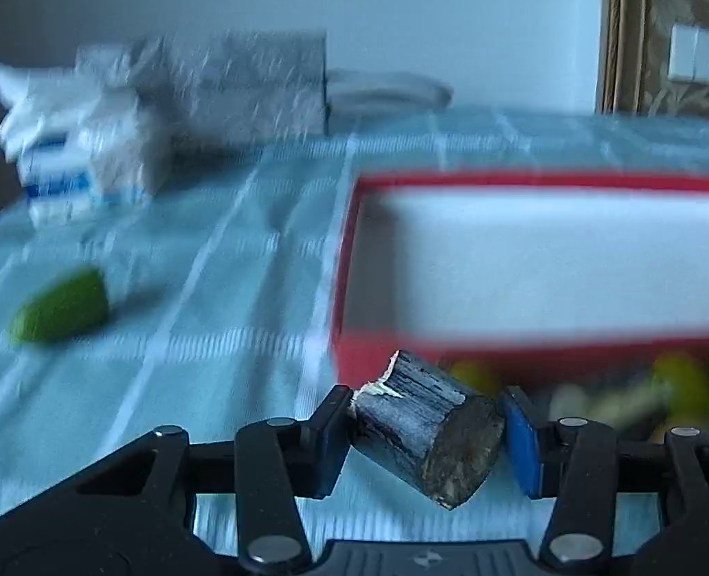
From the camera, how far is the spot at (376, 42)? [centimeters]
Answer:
Around 74.2 cm.
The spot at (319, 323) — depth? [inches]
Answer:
Around 10.7 in.
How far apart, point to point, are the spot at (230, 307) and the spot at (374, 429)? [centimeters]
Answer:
About 17.5 cm, straight-line.
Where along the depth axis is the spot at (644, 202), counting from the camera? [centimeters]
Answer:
About 34.8 cm.
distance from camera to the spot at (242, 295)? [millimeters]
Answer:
The depth is 297 mm.
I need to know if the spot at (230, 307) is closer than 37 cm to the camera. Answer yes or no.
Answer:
Yes.
